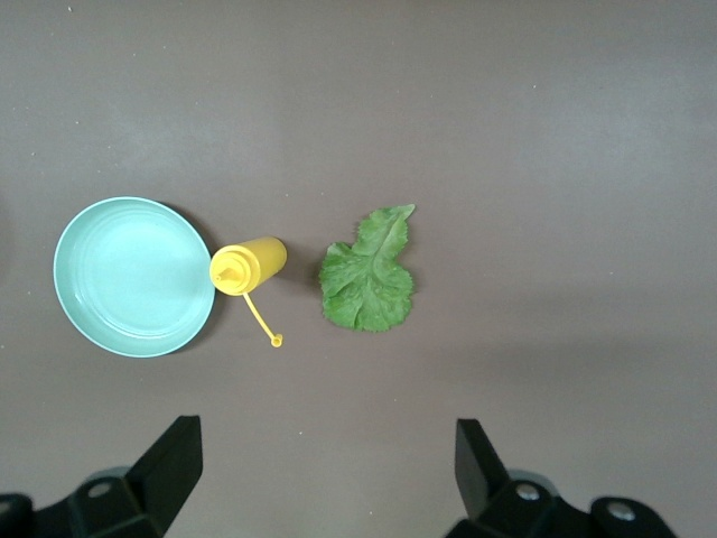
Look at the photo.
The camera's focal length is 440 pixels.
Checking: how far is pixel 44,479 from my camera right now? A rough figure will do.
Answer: About 0.60 meters
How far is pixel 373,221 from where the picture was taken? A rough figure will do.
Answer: About 0.52 meters
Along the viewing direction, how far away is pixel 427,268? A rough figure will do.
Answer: About 0.54 meters
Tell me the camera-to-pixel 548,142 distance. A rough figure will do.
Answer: About 0.51 meters
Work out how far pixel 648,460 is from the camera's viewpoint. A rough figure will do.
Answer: About 0.57 meters
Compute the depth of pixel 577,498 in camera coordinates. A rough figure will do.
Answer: About 0.58 meters
